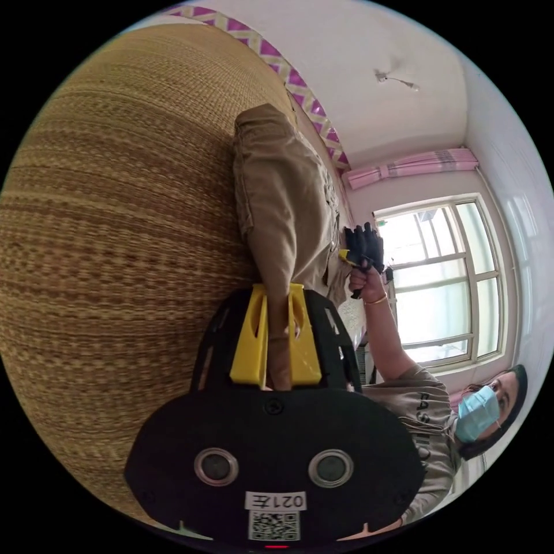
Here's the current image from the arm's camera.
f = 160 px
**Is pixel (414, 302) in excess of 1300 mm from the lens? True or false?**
True.

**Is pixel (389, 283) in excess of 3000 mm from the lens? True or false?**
False.

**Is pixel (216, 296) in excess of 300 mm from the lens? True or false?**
False.

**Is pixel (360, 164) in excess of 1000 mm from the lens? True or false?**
True.

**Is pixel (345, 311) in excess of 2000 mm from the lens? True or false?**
False.

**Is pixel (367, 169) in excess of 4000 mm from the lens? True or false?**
False.

